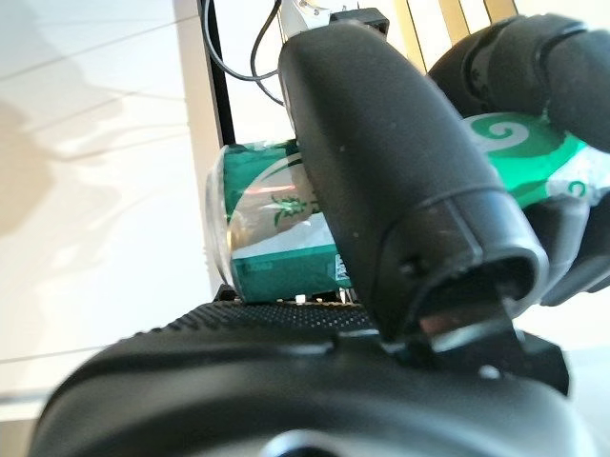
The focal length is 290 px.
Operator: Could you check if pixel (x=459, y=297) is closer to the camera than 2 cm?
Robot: no
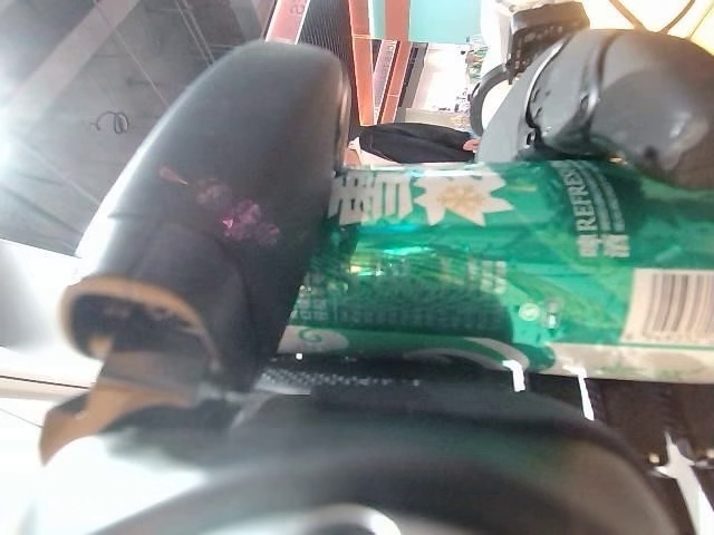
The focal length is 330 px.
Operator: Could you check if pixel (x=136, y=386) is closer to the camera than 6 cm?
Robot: yes
